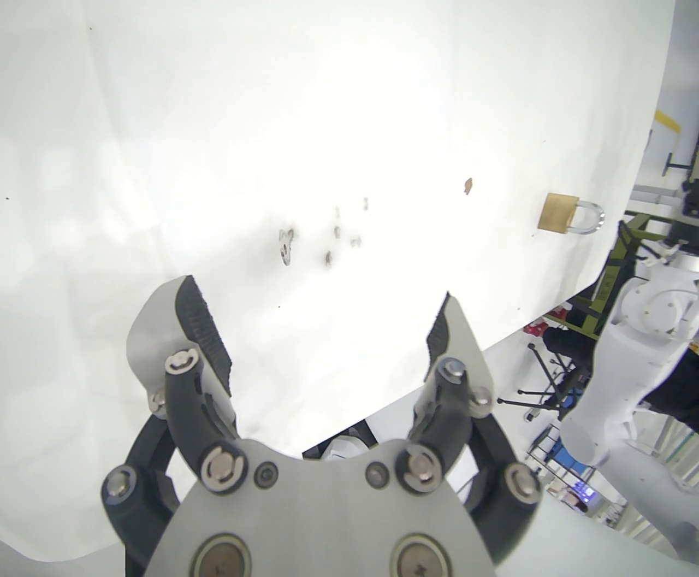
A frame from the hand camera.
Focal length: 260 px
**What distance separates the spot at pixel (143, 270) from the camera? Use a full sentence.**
The camera sees the spot at pixel (143, 270) at a depth of 5.0 inches.

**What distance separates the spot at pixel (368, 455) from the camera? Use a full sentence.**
The camera sees the spot at pixel (368, 455) at a depth of 2.5 inches.

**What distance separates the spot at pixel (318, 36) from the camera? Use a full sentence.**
The camera sees the spot at pixel (318, 36) at a depth of 4.9 inches.

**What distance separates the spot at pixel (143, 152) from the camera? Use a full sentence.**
The camera sees the spot at pixel (143, 152) at a depth of 4.3 inches.

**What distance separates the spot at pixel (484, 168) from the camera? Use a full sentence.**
The camera sees the spot at pixel (484, 168) at a depth of 9.1 inches.

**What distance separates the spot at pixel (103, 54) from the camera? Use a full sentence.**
The camera sees the spot at pixel (103, 54) at a depth of 3.5 inches.

